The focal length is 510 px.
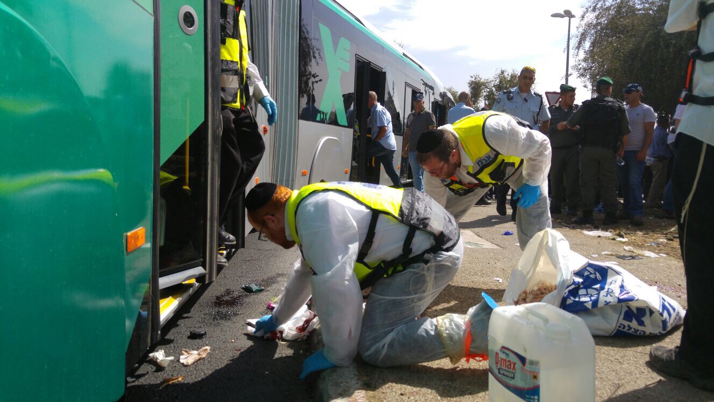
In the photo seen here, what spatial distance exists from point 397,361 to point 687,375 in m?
1.31

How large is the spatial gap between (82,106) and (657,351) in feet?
8.73

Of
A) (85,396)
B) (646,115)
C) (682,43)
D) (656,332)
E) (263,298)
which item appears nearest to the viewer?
(85,396)

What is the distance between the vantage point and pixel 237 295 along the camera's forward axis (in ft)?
12.9

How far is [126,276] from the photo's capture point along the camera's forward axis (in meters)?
1.89

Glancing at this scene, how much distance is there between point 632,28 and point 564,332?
16.9 m

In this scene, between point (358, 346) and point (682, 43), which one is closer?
point (358, 346)

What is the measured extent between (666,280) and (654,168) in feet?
19.1

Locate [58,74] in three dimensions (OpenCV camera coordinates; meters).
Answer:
(-0.82, -0.35, 1.41)

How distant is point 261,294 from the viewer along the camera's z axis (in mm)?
3965

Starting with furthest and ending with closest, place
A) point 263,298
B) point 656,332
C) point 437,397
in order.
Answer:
point 263,298 → point 656,332 → point 437,397

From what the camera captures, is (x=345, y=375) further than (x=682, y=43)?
No

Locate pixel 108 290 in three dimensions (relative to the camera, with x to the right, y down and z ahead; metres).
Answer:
(-0.81, 0.29, 1.67)

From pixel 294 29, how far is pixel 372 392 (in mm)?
4381

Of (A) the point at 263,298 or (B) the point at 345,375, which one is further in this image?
(A) the point at 263,298

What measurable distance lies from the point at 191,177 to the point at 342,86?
14.8 feet

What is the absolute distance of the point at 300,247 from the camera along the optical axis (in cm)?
251

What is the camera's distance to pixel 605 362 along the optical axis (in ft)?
8.27

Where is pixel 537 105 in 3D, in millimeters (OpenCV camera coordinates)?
(2569, -1359, 7230)

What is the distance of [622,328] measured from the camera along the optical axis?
9.17 feet

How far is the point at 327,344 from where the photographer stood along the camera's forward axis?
2.40 meters

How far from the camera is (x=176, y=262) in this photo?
2910 mm

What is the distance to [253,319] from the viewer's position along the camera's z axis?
10.8ft
